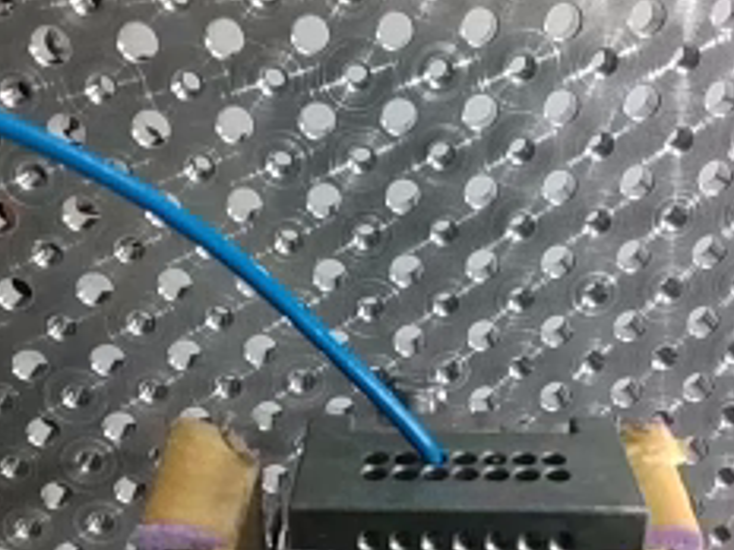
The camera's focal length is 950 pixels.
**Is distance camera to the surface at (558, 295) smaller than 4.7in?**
nope

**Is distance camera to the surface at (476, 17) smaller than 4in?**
nope

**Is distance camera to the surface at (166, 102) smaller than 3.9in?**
nope

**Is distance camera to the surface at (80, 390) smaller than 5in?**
nope

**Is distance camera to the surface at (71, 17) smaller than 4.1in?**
nope

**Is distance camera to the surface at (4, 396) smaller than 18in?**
yep

